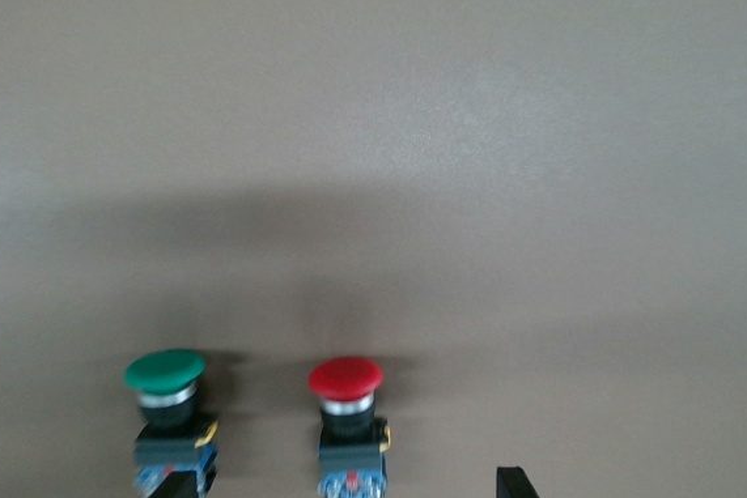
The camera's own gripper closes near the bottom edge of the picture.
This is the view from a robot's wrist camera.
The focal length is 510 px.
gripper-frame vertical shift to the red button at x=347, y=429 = 0.023 metres down
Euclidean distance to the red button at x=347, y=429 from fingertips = 0.103 metres
